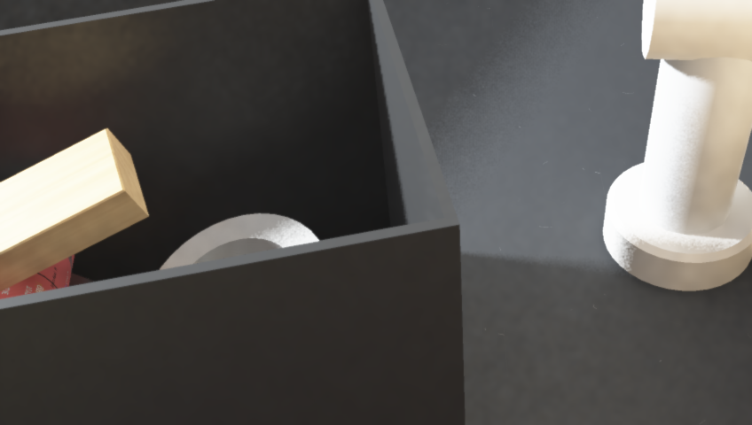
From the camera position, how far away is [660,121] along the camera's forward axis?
0.559 metres

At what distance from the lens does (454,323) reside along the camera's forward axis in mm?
405

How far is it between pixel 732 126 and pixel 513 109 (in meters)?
0.243

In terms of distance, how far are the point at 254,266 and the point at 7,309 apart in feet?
0.308

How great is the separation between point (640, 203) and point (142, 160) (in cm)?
32.1

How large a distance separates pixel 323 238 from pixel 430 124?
0.554 feet

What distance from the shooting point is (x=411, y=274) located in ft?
1.241

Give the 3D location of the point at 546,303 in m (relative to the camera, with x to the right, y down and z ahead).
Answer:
(0.112, 0.060, 0.612)

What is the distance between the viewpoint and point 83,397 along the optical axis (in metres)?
0.396

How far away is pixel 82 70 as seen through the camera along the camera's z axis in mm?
511

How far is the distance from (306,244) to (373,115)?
0.721 ft

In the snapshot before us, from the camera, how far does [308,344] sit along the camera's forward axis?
15.66 inches

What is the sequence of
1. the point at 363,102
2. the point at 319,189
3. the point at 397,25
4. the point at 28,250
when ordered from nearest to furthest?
1. the point at 28,250
2. the point at 363,102
3. the point at 319,189
4. the point at 397,25

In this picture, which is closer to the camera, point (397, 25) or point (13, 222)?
point (13, 222)

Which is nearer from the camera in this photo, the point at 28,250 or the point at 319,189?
the point at 28,250

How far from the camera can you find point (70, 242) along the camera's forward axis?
45.4 cm

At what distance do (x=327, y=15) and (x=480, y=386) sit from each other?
24.0cm

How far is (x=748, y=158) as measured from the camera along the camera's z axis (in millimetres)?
694

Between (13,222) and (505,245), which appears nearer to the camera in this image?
(13,222)

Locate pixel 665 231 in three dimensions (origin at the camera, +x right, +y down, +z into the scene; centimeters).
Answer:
(18.6, 1.2, 60.1)

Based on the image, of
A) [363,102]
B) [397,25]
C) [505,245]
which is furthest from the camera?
[397,25]

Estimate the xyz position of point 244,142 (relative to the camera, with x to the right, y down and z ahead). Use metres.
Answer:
(-0.080, -0.043, 0.565)

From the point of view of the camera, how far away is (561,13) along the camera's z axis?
84.9cm
